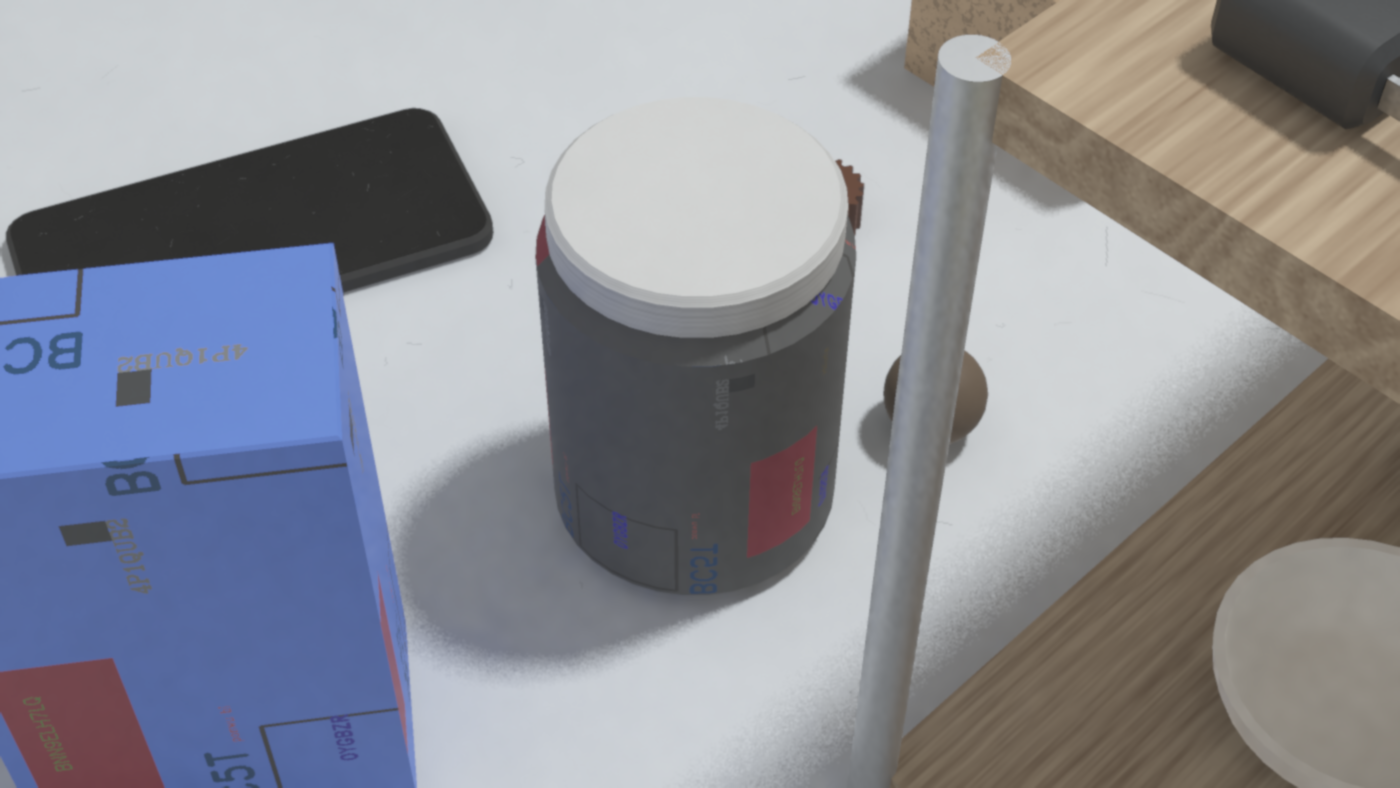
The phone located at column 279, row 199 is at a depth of 67.3 centimetres.
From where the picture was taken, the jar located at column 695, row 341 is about 49.3 centimetres away.
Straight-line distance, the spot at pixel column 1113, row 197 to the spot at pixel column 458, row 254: 36.4 centimetres.
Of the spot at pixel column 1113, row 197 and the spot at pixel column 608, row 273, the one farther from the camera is the spot at pixel column 608, row 273.
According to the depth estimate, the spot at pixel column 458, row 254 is 66.3 centimetres from the camera.
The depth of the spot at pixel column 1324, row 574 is 54.1 centimetres.
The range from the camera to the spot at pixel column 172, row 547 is 43.1 centimetres.
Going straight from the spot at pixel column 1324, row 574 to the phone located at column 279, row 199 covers 36.4 centimetres.
